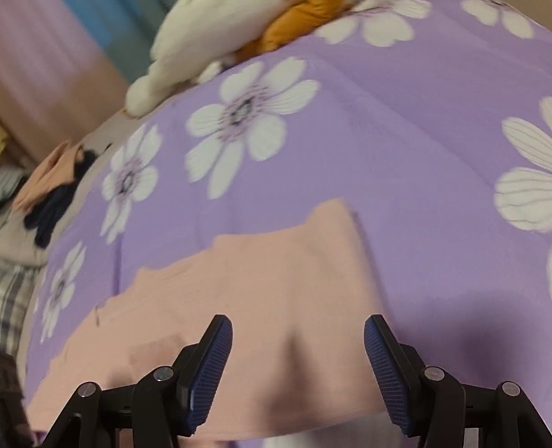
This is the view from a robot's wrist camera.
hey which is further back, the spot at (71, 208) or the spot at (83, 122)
the spot at (83, 122)
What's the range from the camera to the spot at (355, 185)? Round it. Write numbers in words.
twenty-two centimetres
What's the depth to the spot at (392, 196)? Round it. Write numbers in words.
twenty centimetres
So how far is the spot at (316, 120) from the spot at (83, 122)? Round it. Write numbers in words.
one hundred forty-five centimetres
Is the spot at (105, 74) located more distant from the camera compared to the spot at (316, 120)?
yes
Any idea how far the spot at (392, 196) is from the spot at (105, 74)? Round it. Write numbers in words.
one hundred forty-five centimetres
